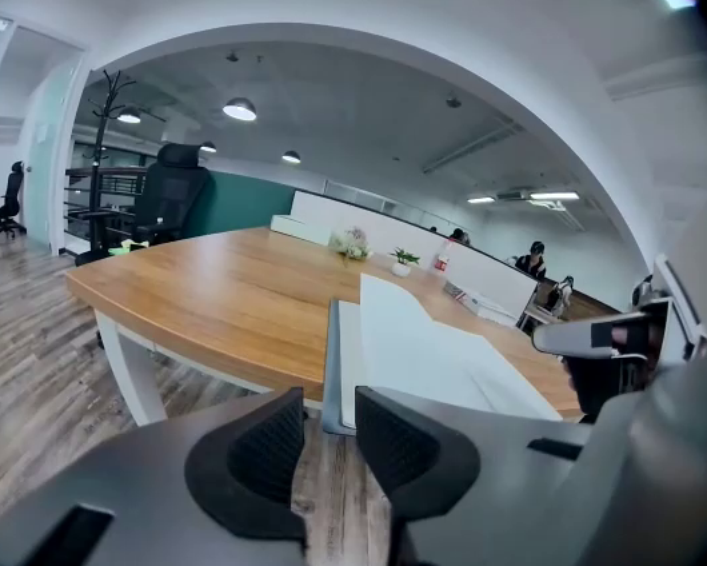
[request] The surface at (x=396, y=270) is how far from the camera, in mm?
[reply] around 664 millimetres
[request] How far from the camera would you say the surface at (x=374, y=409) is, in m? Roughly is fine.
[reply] around 0.09 metres
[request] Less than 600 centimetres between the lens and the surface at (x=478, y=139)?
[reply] yes
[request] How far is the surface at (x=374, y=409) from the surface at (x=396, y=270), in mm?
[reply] around 598 millimetres
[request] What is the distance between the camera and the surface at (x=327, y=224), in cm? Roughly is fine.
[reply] around 106 centimetres
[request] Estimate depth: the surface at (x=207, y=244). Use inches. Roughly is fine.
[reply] around 14 inches
